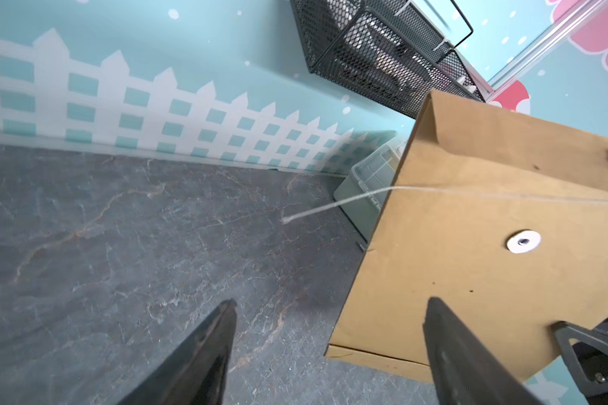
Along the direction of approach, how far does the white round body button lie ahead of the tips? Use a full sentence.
The forward distance from the fingertips along the approach axis to the white round body button is 0.090 m.
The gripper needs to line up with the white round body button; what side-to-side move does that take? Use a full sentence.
In the left-right direction, the white round body button is displaced from the claw by 0.150 m to the right.
